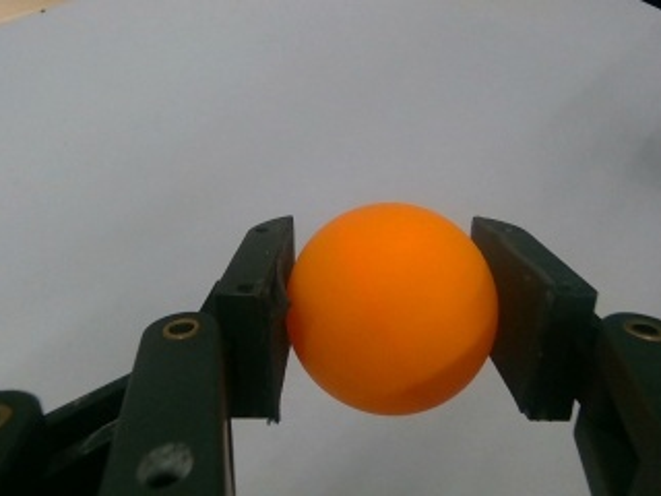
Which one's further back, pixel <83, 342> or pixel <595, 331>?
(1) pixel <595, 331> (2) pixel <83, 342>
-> 2
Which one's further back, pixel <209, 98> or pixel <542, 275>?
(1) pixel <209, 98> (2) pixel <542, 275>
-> 1
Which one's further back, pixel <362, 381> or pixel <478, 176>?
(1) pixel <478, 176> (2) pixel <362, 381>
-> 1
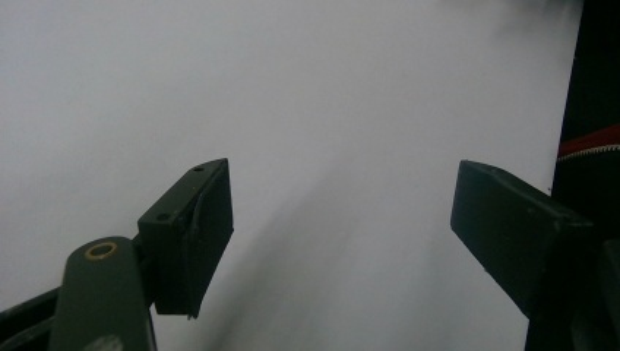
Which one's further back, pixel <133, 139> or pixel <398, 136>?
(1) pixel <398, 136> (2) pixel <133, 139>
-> 1
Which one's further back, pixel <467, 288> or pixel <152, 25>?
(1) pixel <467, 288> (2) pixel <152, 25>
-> 2
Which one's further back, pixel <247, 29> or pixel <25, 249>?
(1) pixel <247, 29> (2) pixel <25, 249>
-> 1
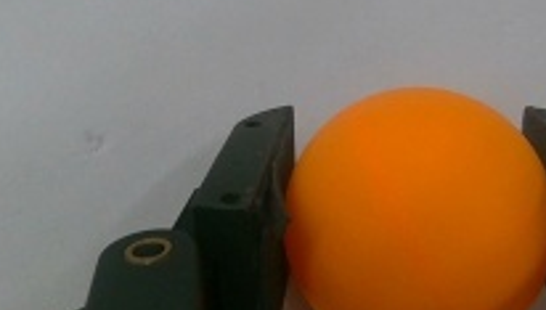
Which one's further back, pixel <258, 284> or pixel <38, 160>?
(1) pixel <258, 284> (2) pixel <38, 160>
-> 2
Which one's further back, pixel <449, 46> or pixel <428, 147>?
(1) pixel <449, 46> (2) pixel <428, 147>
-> 1
